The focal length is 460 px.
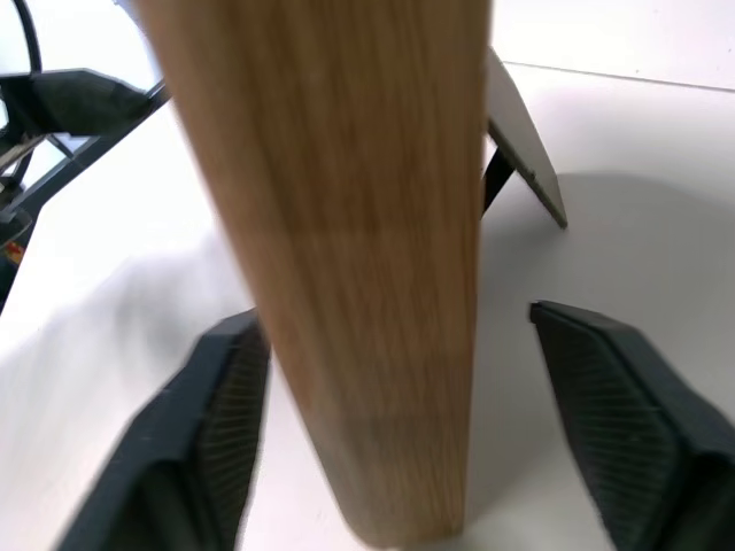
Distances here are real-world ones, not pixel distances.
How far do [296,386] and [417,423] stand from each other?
24 mm

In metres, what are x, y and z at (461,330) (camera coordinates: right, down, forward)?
(0.017, 0.009, 0.076)

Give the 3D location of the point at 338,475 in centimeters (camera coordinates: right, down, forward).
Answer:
(-0.5, 4.3, 9.7)

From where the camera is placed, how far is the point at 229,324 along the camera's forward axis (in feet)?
0.27

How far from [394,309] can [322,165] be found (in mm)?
25

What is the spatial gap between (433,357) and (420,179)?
0.03 meters

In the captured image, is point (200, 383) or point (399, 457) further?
point (399, 457)

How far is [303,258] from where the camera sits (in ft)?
0.21

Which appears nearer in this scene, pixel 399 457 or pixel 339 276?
pixel 339 276

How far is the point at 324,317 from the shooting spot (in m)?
0.07

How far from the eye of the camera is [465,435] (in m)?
0.09

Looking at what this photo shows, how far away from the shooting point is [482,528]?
112 mm

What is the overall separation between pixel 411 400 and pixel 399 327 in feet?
0.06

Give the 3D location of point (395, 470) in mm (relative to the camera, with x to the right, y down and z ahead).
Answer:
(7, 41, 95)

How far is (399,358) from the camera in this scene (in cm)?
7.6

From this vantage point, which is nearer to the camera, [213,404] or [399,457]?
[213,404]

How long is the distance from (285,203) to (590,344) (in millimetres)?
55

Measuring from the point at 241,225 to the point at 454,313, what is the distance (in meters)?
0.04

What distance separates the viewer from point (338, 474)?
0.10m

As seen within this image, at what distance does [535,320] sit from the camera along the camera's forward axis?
94 mm

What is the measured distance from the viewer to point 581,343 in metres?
0.08
